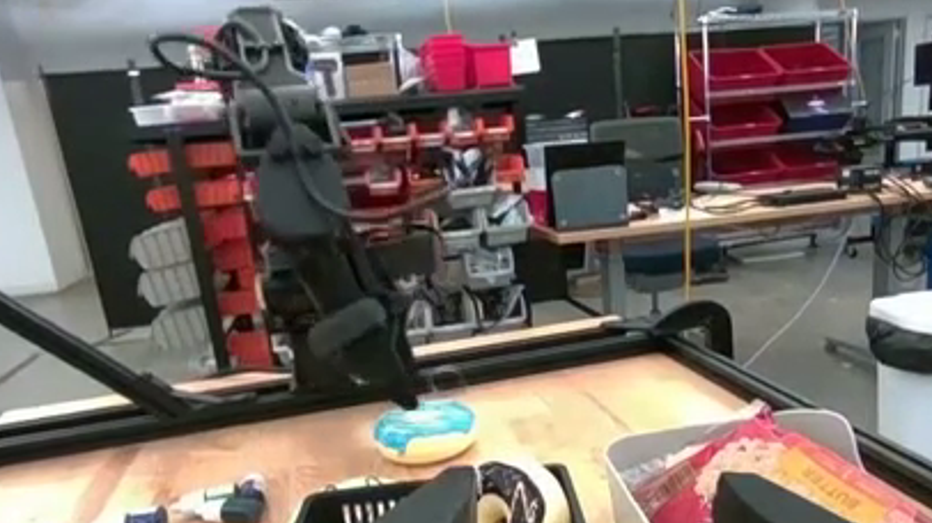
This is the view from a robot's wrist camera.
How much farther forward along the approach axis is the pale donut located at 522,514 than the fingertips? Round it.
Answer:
22 cm
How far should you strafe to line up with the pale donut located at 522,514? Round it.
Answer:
Left: 1 cm
